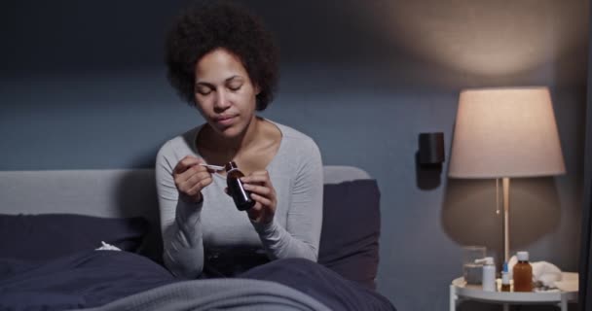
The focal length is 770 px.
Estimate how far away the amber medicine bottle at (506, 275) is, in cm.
247.3
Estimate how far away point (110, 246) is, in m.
2.54
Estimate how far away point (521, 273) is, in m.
2.44
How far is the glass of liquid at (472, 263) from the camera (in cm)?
261.1
